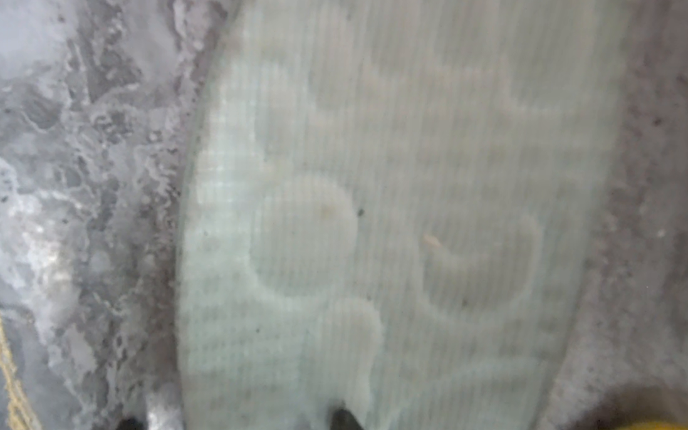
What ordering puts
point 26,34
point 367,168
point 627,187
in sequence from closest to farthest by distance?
point 26,34, point 367,168, point 627,187

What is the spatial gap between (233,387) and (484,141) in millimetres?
70

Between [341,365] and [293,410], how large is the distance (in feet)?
0.05

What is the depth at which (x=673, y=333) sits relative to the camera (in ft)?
0.40

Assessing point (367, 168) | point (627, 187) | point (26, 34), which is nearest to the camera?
point (26, 34)

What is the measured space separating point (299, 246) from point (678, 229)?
8.5 centimetres

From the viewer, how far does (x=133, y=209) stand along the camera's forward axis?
0.238 feet

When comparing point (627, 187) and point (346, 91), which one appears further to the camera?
point (627, 187)

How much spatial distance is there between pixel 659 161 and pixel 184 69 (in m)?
0.10

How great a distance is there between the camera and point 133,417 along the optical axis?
0.08 m

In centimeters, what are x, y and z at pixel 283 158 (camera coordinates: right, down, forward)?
(-1.2, -1.0, 7.9)

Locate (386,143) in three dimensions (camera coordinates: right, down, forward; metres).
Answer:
(0.007, -0.013, 0.087)

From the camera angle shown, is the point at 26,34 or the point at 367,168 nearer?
the point at 26,34

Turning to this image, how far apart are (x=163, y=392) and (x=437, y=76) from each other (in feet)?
0.27

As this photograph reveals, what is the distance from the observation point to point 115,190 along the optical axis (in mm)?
71

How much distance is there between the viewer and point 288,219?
8.2 centimetres

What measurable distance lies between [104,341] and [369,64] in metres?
0.07

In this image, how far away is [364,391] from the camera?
9.8cm

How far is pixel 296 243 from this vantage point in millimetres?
83

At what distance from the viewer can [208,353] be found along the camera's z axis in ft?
0.27

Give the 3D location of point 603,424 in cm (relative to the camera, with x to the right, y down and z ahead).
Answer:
(6.1, 4.8, 12.6)

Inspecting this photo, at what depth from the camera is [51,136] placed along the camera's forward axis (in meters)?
0.07

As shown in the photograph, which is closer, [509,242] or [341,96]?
[341,96]
